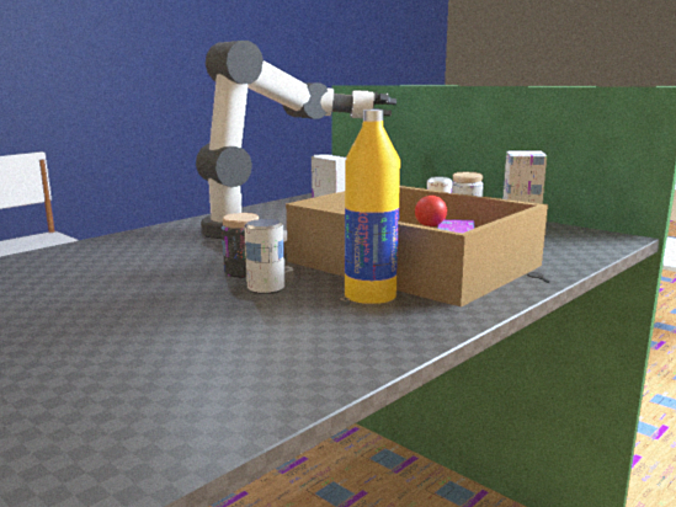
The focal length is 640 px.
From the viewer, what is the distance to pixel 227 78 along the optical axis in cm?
143.8

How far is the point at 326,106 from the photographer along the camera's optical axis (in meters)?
1.752

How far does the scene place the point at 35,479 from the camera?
1.994 ft

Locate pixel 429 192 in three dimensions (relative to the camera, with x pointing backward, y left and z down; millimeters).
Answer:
(-1400, -194, -131)

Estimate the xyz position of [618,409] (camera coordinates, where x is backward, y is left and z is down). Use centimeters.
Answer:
(-161.3, -68.5, 38.1)

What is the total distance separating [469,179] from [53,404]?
1014 mm

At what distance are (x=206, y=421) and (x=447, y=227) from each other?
0.694 m

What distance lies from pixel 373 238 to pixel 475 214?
370mm

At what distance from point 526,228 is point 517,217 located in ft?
0.155

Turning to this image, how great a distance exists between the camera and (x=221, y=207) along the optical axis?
1498 mm

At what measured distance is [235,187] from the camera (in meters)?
1.501

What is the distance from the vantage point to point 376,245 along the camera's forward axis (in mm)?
1052

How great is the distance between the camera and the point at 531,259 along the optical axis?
124.0cm

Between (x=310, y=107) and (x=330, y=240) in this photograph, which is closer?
(x=330, y=240)

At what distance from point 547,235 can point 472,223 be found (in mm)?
306

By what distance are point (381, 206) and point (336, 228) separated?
18.7cm

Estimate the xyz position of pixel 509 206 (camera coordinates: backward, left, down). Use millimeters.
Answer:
(-1287, -334, -92)

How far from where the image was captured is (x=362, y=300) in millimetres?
1081

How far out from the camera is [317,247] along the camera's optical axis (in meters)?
1.251
